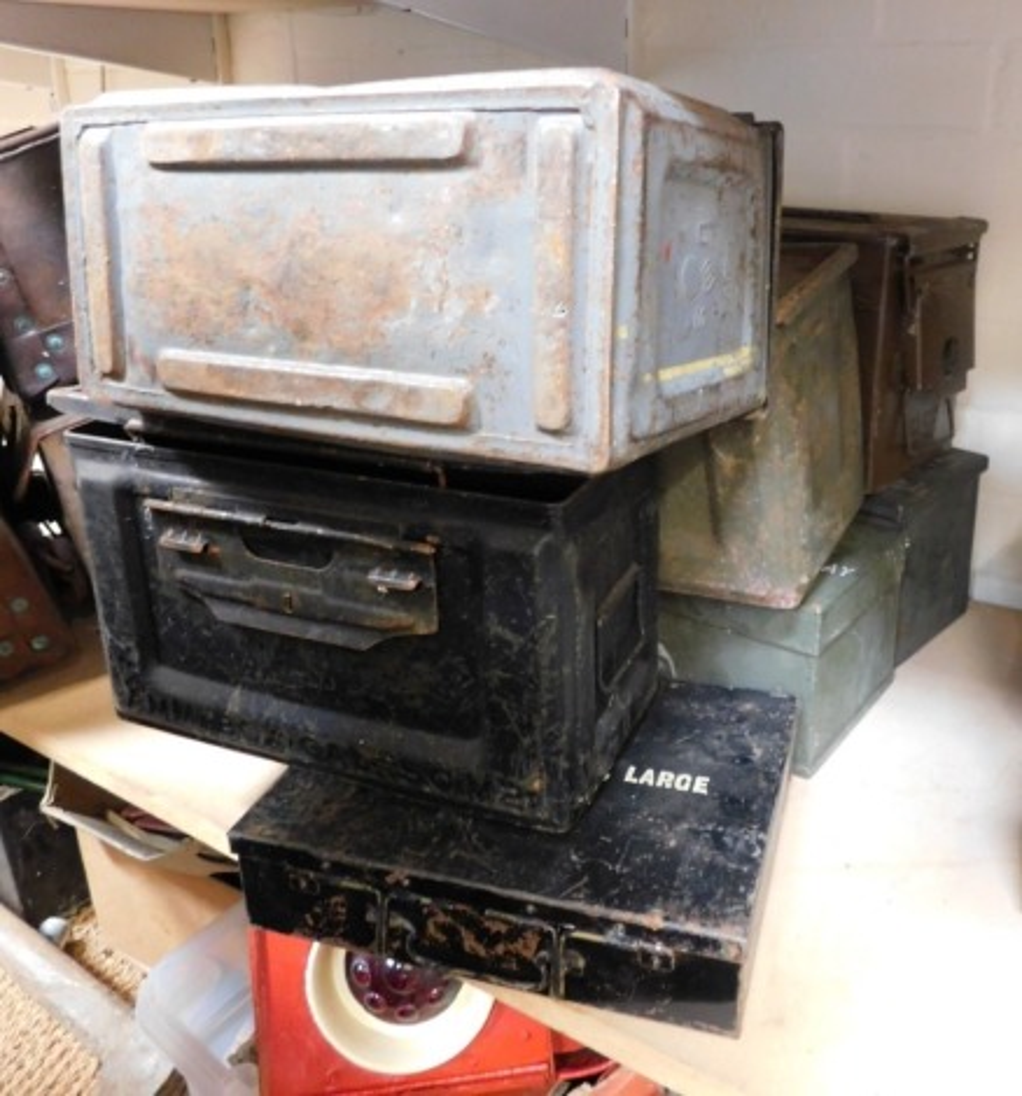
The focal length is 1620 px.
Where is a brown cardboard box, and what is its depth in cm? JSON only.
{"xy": [138, 873], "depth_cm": 132.9}
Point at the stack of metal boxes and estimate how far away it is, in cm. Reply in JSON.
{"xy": [435, 504], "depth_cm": 87.8}
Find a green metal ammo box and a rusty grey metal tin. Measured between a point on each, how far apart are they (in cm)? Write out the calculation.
Green metal ammo box: pixel (775, 455), depth ≈ 99.4 cm
Rusty grey metal tin: pixel (428, 260), depth ≈ 79.1 cm
Difference in the image plane ≈ 22.0 cm
Depth difference = 99.4 - 79.1 = 20.3 cm
Distance = √(difference in the image plane² + depth difference²) = √(22.0² + 20.3²) = 29.9 cm
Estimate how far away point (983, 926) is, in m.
0.907
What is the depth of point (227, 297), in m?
0.845
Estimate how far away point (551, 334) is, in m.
0.772
